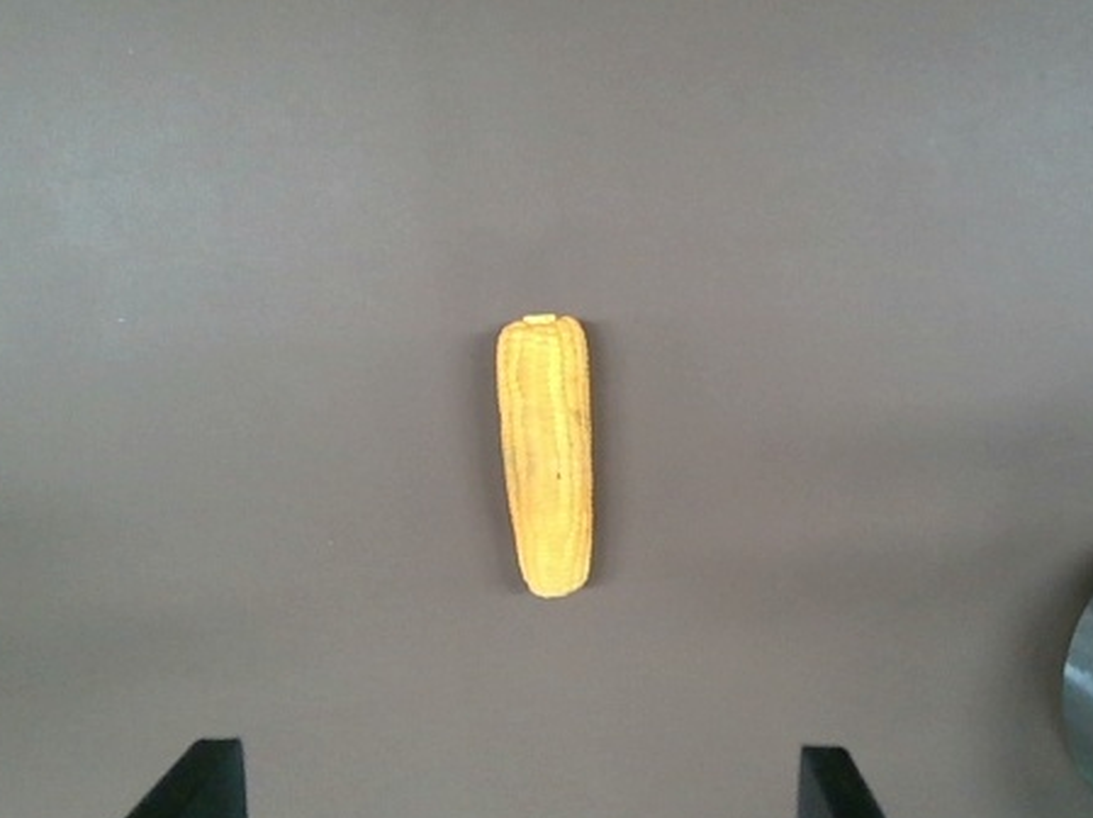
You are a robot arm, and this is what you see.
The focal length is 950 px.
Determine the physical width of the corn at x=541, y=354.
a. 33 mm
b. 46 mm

b

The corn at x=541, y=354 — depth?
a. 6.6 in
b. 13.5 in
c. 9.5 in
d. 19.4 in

d

